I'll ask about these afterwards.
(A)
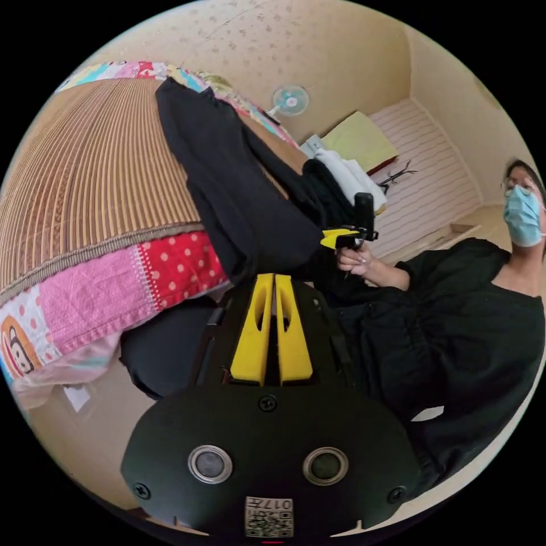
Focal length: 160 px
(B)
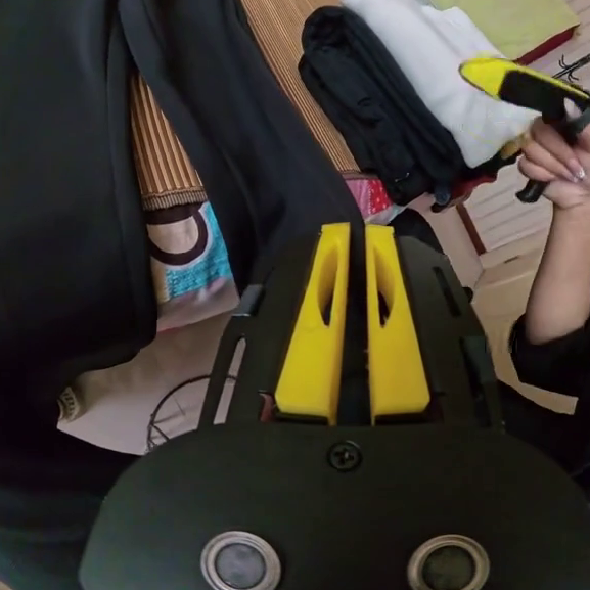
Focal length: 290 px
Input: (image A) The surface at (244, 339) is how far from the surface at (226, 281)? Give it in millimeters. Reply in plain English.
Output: Roughly 215 mm in a straight line.
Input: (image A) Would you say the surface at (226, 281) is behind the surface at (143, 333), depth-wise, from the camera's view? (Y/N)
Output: Y
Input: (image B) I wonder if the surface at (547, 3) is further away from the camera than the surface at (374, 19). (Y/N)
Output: Y
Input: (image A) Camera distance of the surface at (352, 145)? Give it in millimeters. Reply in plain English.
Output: I'd say 1876 mm.
